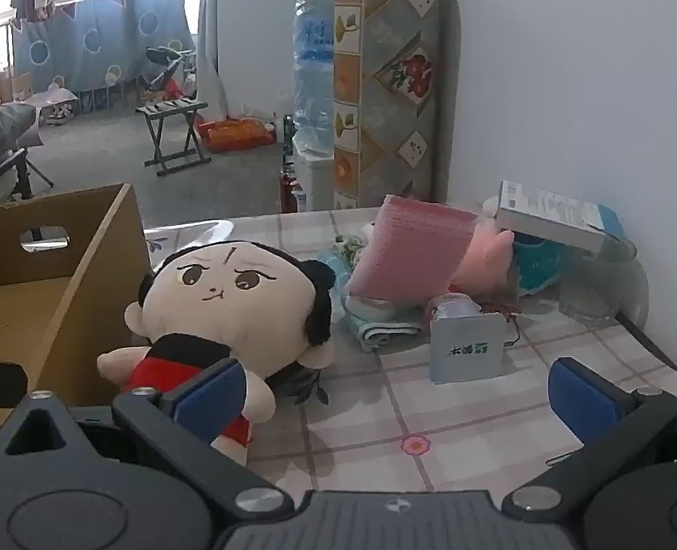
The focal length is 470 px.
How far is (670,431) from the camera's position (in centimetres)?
6.8

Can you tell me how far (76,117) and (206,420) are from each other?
4045mm

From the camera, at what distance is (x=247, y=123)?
2404 mm

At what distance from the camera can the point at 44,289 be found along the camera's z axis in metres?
0.517

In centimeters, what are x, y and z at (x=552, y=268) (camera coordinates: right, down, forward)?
(22.2, -0.5, 45.6)

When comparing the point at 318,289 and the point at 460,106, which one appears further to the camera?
the point at 460,106

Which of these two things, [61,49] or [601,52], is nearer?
[601,52]

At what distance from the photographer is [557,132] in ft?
1.732

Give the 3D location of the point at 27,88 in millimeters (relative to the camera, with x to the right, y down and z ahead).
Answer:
(-1459, -808, 1701)

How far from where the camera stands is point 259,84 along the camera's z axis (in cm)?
242.8

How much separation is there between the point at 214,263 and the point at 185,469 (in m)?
0.285

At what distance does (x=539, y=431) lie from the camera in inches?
12.04

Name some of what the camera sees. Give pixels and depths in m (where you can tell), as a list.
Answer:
- folded blue cloth [375,330]: 0.396 m
- white-blue box [554,214]: 0.405 m
- small carton [465,348]: 0.359 m
- clear cup [592,285]

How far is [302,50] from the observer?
1029 mm

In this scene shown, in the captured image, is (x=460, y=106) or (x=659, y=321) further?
(x=460, y=106)

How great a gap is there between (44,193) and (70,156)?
23.74 inches

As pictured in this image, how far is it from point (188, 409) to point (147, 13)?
400.9 cm

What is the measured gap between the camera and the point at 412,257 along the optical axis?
1.225 ft
